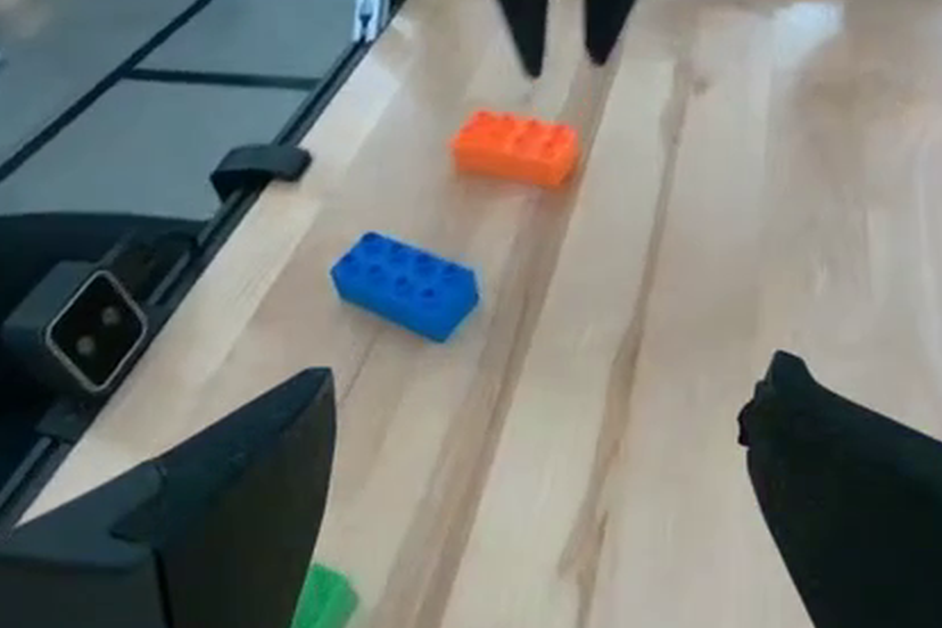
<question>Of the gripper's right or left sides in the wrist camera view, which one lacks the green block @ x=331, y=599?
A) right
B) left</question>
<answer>A</answer>
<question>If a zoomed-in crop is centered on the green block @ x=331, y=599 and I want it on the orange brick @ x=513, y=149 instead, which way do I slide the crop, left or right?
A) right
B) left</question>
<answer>A</answer>
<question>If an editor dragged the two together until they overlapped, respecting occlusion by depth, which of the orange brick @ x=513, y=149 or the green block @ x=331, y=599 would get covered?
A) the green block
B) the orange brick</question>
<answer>B</answer>
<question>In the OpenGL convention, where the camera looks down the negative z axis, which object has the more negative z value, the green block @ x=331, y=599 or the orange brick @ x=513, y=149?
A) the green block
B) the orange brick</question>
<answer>B</answer>
